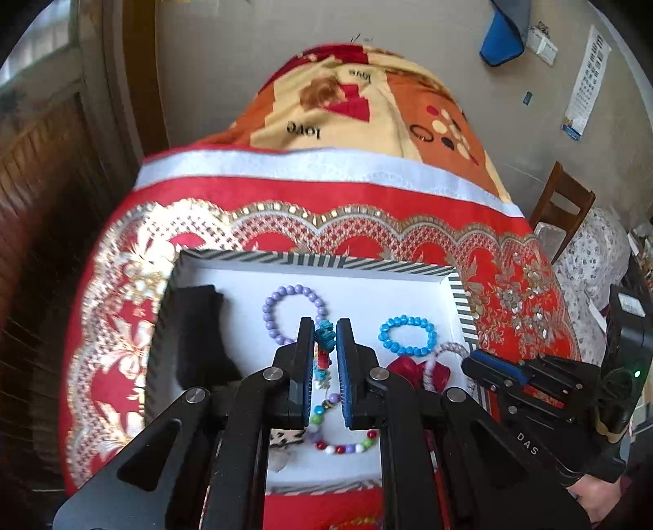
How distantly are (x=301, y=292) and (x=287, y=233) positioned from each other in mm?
72

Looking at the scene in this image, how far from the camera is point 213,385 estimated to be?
176 mm

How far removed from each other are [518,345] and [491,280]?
0.378ft

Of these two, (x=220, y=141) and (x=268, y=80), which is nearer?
(x=220, y=141)

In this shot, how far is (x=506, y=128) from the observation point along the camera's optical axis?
0.548m

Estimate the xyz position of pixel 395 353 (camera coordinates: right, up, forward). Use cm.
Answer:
(7.8, -9.3, 25.2)

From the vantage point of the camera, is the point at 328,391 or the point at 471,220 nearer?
the point at 328,391

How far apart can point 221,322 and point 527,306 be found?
464mm

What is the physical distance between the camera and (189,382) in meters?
0.164

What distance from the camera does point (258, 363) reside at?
22.5 cm

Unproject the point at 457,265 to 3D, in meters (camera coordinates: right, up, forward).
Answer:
(0.200, 0.003, 0.338)

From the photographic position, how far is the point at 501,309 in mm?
313

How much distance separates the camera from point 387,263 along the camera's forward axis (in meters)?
0.277

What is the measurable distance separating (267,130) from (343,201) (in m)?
0.151

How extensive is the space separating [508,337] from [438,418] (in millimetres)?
334

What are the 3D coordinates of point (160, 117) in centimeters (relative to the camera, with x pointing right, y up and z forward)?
(-42.6, 39.2, 46.9)

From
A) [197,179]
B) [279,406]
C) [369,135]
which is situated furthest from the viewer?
[369,135]

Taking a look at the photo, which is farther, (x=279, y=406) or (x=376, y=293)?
(x=376, y=293)

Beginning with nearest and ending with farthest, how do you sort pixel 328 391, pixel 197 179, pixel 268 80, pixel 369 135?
pixel 328 391 < pixel 197 179 < pixel 369 135 < pixel 268 80

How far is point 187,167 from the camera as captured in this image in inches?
11.31

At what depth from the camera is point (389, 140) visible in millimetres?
341

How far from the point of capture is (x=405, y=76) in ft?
1.396

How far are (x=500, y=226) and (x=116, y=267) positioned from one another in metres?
0.611
